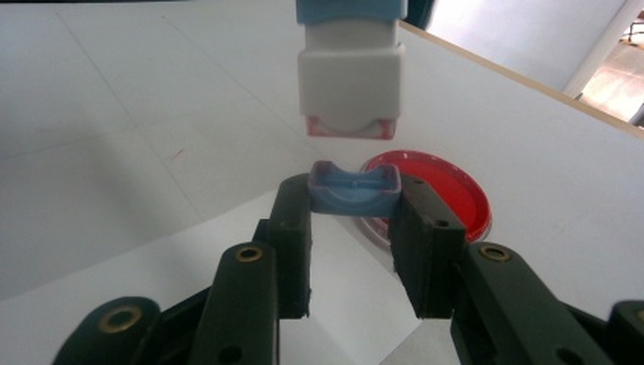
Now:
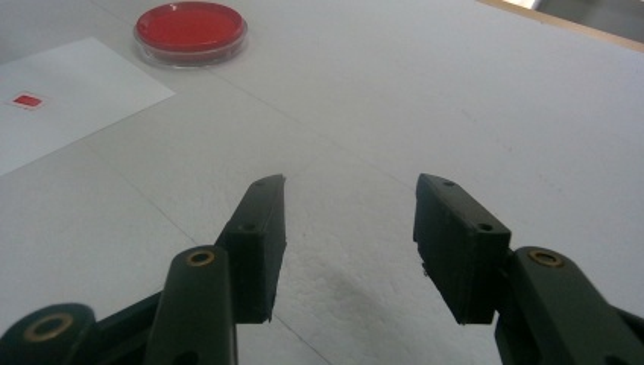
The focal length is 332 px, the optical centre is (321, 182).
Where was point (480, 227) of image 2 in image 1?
on the gripper
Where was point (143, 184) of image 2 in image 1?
out of view
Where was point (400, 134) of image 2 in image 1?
out of view
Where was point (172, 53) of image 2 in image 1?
hidden
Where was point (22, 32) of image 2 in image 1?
[220, 164]
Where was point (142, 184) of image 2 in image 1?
out of view
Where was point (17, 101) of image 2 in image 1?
hidden
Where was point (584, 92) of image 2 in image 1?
out of view
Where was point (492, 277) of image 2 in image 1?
on the gripper
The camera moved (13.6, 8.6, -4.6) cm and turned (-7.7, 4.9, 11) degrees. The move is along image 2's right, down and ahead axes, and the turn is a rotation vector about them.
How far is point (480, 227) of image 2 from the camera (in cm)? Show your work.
Match in image 1: it moves with the camera, so can't triangulate
Depth by eye ≈ 7.0 cm
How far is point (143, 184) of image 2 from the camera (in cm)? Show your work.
Match in image 1: out of view, so can't triangulate
Depth by eye ≈ 15.9 cm
